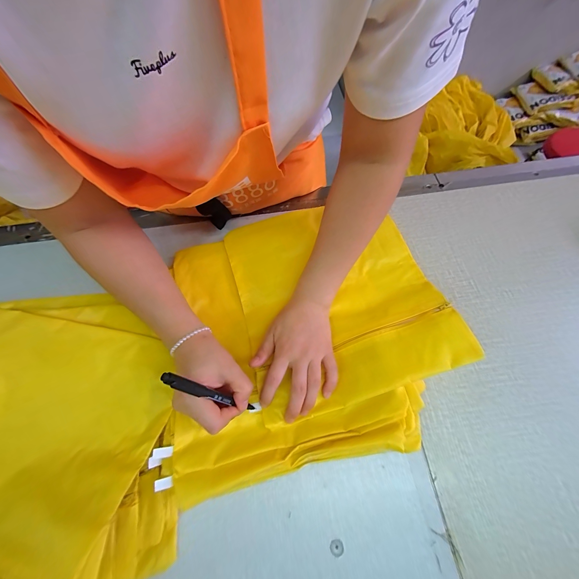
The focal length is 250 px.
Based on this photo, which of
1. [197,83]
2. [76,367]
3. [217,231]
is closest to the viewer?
[197,83]

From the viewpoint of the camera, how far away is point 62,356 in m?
0.31

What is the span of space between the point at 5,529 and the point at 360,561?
34.3 cm

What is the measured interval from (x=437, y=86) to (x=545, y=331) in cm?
34.5

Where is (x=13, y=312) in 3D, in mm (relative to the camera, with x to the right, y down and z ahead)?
(-351, 30, 314)

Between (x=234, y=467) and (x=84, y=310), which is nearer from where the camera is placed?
(x=234, y=467)

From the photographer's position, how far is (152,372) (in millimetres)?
302

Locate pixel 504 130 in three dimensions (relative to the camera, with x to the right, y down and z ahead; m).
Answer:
(0.847, -0.628, 0.975)

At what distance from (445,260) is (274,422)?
0.35 meters

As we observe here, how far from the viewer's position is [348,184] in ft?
0.95

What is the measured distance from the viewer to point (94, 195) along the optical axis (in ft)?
0.92

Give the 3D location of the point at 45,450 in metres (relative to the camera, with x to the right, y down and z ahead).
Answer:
(-0.276, 0.182, 0.279)

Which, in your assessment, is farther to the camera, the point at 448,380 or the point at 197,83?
the point at 448,380

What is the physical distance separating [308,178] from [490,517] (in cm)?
49.7

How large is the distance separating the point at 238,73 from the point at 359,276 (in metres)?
0.28

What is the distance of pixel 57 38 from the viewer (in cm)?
13.3

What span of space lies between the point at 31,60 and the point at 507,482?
1.757ft

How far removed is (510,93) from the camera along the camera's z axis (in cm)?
146.7

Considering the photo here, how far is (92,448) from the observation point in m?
0.27

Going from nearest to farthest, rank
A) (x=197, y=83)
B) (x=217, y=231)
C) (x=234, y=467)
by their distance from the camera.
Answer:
(x=197, y=83) < (x=234, y=467) < (x=217, y=231)

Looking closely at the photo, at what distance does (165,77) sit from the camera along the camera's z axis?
0.16 meters

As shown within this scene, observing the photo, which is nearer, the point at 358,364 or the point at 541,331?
the point at 358,364

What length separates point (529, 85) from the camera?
4.540ft
